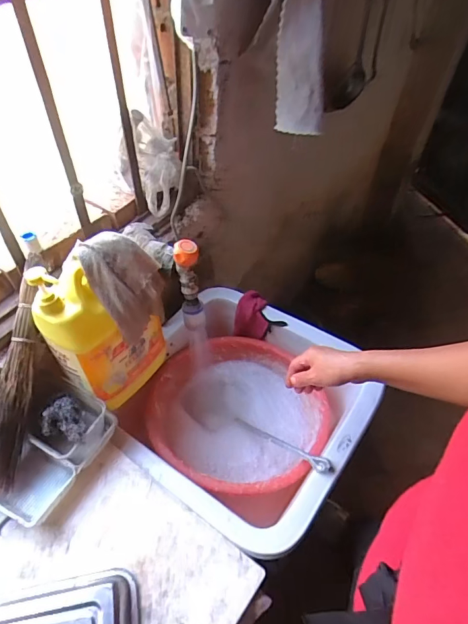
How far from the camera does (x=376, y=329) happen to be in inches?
72.37

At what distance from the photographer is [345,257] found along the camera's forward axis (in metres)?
1.925

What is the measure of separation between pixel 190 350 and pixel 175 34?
60.8 centimetres

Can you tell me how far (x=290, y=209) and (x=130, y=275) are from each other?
2.832 feet

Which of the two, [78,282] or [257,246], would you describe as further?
[257,246]

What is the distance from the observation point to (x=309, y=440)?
86.6cm

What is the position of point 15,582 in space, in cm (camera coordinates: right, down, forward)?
(-31.9, 39.5, 61.6)

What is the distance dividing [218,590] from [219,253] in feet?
2.517

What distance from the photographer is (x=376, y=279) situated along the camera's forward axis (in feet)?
6.265

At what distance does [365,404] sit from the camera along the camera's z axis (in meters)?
0.796

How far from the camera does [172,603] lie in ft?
1.975

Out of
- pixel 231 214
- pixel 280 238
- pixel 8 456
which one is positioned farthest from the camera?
pixel 280 238

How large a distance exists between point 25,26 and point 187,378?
2.248ft

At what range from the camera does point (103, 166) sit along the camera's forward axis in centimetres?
88.2

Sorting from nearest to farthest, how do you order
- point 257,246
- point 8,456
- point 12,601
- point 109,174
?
point 12,601 → point 8,456 → point 109,174 → point 257,246

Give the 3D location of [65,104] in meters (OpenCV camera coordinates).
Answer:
(-0.297, -0.365, 0.751)

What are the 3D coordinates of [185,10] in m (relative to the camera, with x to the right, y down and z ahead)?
(-0.073, -0.447, 0.638)

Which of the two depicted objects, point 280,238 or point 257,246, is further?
point 280,238

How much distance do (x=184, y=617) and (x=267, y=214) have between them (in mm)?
1041

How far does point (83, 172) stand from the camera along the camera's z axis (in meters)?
0.888

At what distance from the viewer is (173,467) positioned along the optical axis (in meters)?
0.743

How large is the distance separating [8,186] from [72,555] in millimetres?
627

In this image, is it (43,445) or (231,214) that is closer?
(43,445)
